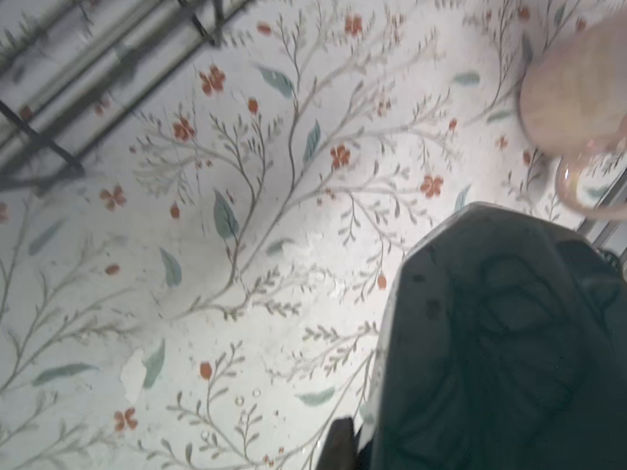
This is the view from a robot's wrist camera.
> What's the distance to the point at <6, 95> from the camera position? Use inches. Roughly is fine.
10 inches.
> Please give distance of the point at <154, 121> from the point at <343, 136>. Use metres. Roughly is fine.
0.12 metres.
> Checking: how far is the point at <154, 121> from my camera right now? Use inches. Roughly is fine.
10 inches.
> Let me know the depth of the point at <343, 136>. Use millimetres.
269 millimetres.
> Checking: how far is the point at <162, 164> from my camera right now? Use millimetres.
263 millimetres.
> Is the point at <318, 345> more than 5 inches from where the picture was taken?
Yes.
